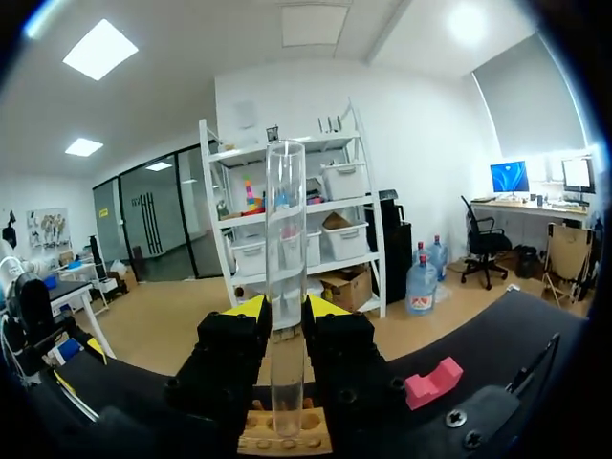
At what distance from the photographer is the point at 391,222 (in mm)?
1626

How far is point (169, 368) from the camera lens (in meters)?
1.041

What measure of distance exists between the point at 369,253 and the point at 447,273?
50.37 inches

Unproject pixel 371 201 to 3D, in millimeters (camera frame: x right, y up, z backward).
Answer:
(543, 151, -1326)

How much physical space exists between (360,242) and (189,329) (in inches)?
70.78

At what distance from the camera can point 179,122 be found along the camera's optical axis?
2.617 m

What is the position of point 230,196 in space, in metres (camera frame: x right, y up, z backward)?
(-0.568, 0.242, -1.783)

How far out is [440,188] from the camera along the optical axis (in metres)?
1.806

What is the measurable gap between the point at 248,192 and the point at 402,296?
1.590 m

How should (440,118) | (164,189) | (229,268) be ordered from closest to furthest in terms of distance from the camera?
(229,268) → (440,118) → (164,189)

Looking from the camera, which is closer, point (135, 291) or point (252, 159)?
point (252, 159)

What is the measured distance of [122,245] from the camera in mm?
3076

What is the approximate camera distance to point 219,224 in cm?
132.0

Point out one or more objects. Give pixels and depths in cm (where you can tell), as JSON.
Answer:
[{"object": "pink block", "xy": [432, 382]}, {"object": "test tube", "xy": [285, 240], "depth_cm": 9.4}, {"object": "wooden rack", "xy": [286, 443]}]

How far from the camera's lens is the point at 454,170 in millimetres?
1757

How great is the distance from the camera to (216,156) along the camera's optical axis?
4.246 ft

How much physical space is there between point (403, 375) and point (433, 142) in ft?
7.733

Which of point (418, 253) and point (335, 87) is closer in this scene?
point (418, 253)
